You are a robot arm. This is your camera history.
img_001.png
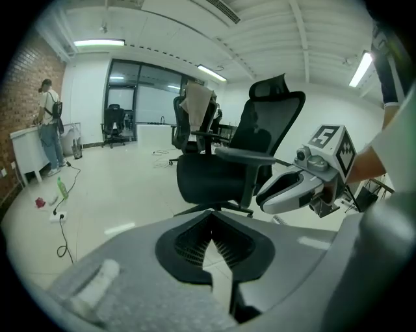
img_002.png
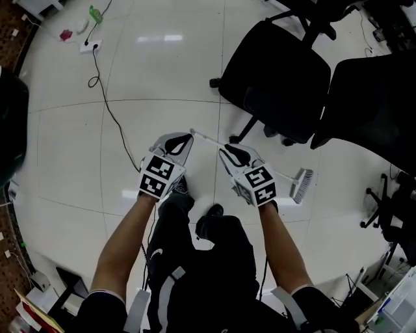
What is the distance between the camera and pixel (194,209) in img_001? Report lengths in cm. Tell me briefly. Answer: About 66 cm.
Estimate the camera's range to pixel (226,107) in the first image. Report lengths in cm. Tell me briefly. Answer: About 372 cm from the camera.
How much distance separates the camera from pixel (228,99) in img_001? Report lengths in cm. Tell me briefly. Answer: I'd say 355 cm.
